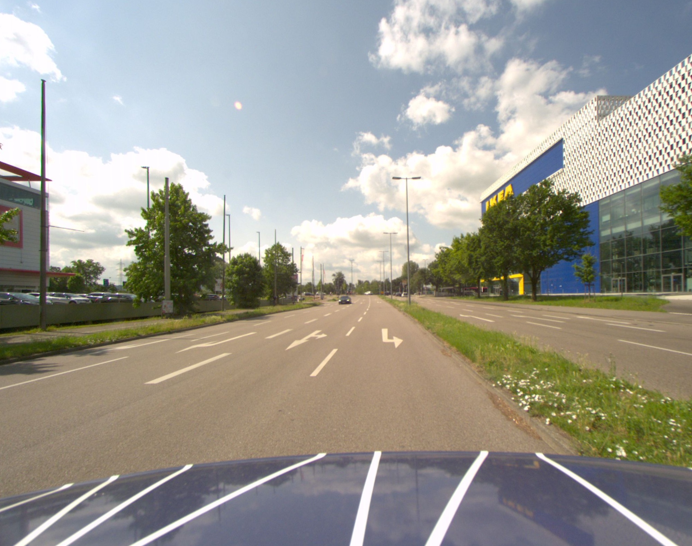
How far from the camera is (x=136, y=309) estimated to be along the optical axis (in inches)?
972

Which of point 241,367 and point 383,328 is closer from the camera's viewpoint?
point 241,367

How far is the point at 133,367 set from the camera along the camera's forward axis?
8.53m

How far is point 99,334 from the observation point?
49.7 feet

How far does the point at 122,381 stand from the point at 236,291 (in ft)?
109

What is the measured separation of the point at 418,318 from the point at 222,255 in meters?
18.4

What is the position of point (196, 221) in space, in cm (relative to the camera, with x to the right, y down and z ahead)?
(-1092, -374, 2518)

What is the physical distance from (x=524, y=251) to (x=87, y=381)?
4253 centimetres

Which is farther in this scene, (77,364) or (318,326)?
(318,326)

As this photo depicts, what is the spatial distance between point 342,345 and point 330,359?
2.16m

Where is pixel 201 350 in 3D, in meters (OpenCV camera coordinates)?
(-4.55, 2.53, 10.53)

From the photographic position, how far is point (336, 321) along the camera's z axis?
1956cm

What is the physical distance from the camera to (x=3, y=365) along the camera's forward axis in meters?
9.04

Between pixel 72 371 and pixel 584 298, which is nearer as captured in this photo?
pixel 72 371

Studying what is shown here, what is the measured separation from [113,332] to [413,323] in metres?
14.6

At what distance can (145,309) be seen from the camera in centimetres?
3050

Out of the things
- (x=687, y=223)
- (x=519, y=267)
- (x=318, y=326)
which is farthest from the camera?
(x=519, y=267)

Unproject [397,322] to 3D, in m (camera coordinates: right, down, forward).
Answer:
(3.03, 2.80, 17.54)

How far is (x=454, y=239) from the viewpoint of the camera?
7036 cm

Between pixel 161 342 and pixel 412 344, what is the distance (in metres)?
10.0

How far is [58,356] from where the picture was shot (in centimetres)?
1032

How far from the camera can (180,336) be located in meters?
14.9

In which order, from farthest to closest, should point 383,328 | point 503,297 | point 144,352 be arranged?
point 503,297, point 383,328, point 144,352
